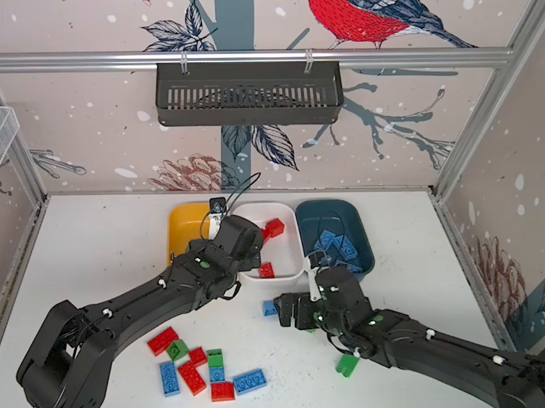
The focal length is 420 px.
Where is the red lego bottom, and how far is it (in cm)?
(223, 392), 85.3 cm
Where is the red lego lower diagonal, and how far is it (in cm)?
(189, 373), 87.0 cm
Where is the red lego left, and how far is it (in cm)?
(159, 344), 91.2 cm
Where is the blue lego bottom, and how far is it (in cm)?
(252, 380), 86.1 cm
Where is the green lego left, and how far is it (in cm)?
(178, 349), 89.8 cm
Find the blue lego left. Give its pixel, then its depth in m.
(170, 380), 0.870 m
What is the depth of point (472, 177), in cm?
117.6
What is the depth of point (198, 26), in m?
0.927
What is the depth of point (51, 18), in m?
0.899
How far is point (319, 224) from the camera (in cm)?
114.9
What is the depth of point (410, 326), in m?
0.615
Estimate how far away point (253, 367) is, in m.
0.895
